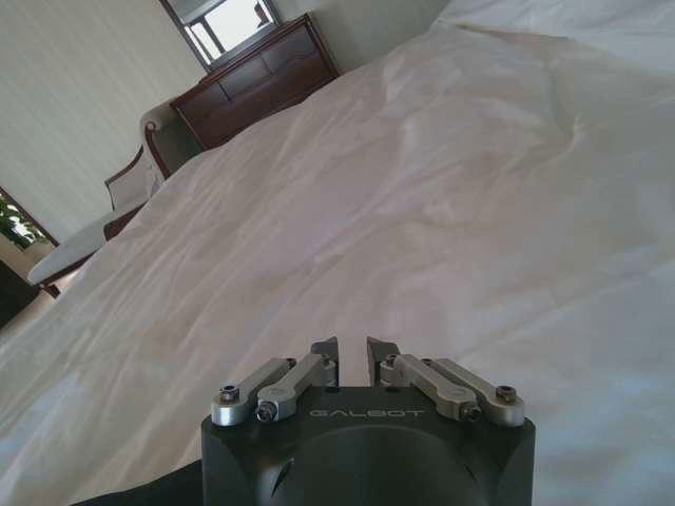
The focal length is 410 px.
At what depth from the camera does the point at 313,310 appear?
0.39m

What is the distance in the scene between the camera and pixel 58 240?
3.93m

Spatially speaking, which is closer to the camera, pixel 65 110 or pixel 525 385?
pixel 525 385

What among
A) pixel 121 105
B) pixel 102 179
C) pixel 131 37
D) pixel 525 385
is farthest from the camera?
pixel 102 179

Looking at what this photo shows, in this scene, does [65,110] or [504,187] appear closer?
[504,187]

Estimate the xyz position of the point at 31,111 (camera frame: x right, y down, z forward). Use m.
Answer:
(-2.445, -1.178, 3.318)

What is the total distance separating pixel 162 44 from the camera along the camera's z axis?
306.0 cm

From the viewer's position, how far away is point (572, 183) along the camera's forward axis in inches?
12.74

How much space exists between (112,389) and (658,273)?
0.49m

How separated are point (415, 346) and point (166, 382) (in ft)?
0.86

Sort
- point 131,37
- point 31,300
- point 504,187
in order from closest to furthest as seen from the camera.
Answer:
point 504,187
point 131,37
point 31,300

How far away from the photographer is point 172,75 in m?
3.17

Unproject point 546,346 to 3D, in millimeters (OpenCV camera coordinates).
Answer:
(124, 52, 237)

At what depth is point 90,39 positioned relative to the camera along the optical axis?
304.6cm

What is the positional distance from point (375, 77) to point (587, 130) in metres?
0.79

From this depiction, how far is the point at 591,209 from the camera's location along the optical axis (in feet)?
0.96

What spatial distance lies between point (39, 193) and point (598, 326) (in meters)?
4.48

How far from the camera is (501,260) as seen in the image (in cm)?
30.6

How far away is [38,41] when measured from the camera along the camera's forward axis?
10.034 feet

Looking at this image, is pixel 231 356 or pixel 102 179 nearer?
pixel 231 356

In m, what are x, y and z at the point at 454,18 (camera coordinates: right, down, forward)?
(0.319, -0.626, 1.076)

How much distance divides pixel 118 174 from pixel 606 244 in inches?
152.16

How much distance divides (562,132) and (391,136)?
0.894 feet
